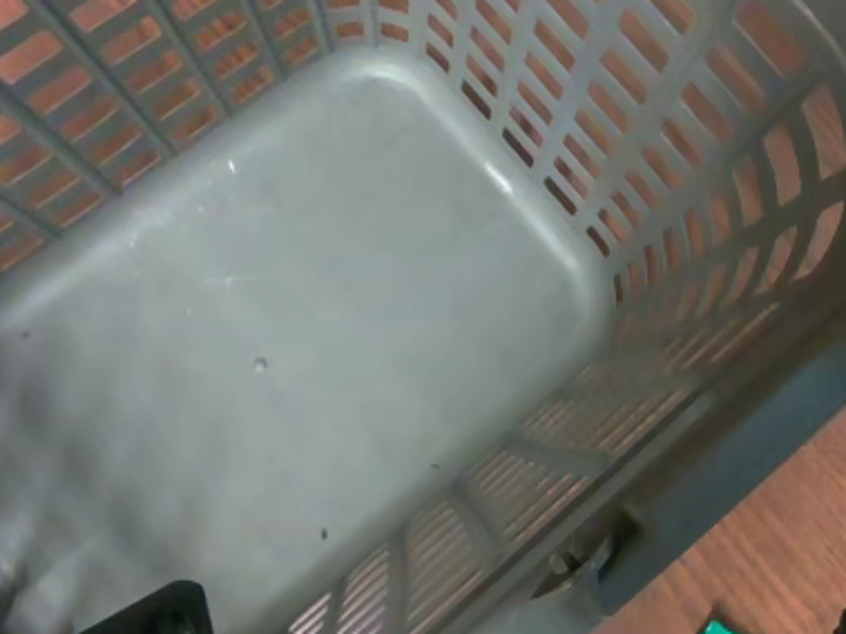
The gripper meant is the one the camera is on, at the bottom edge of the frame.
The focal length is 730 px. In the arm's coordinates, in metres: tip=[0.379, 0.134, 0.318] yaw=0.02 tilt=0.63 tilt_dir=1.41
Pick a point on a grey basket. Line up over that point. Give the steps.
Grey basket: pixel (306, 376)
Spot straight below the gripper: (445, 516)
Offset right in the picture ≈ -0.079 m
Offset up in the picture ≈ 0.077 m
Picture right, in the arm's axes = (cos(yaw), sin(yaw)) = (cos(0.02), sin(0.02)) = (1.000, 0.020)
Picture up, in the arm's axes = (-sin(yaw), cos(yaw)) = (-0.020, 1.000)
Move = offset right × picture right + offset up × picture up = -0.079 × (1.000, 0.020) + 0.077 × (-0.020, 1.000) = (-0.081, 0.075) m
Goal = tip + move = (0.379, 0.134) + (-0.081, 0.075) = (0.298, 0.209) m
Length of the move = √((-0.081)² + 0.075²) = 0.110 m
Lined up already (within 0.02 m)? 0.110 ≥ 0.02, so no
